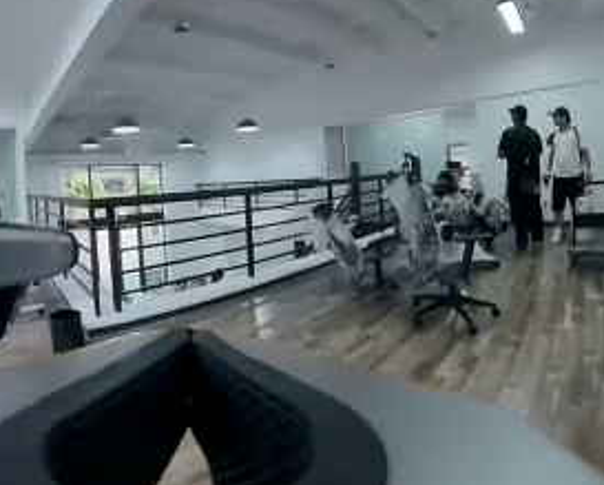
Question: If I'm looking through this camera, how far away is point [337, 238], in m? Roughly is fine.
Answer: 3.07

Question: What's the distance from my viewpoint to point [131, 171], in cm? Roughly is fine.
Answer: 465

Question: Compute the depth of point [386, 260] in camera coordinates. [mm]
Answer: 3022

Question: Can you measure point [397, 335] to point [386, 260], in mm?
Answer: 775

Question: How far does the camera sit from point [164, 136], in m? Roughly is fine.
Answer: 4.88

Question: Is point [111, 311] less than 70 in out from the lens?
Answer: No

